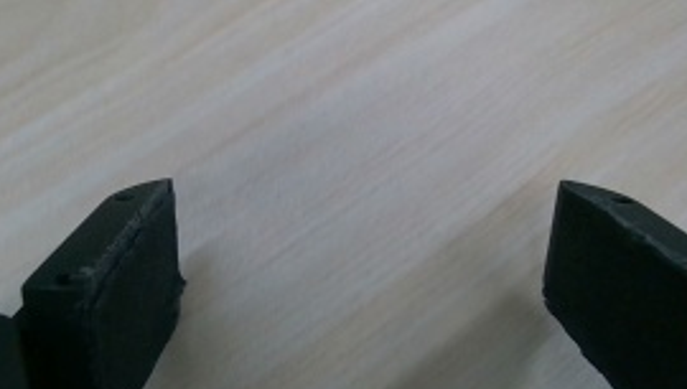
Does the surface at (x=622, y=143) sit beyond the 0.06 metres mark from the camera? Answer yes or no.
yes
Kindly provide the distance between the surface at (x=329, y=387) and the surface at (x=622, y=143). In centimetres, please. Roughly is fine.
9 centimetres
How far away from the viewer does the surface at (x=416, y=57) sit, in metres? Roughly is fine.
0.13 metres
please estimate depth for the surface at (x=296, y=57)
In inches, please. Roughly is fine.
5 inches
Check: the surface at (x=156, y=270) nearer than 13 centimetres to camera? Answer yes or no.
yes
